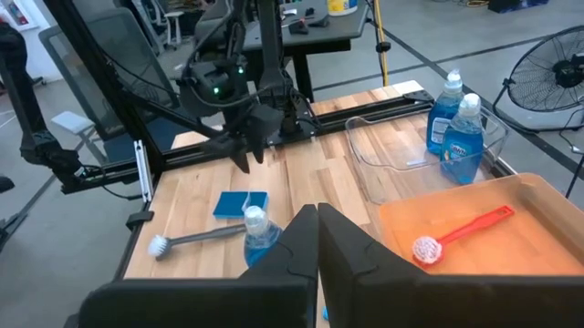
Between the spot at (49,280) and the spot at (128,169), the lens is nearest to the spot at (128,169).
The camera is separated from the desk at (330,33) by 96.9 centimetres.
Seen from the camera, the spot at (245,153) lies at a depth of 55.3 centimetres.
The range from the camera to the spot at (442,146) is 57.4 centimetres.
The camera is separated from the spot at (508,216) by 48.4 centimetres.
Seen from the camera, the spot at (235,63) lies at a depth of 47.6 centimetres.
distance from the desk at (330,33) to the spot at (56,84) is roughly 529.6 centimetres
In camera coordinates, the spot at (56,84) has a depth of 458.5 centimetres.
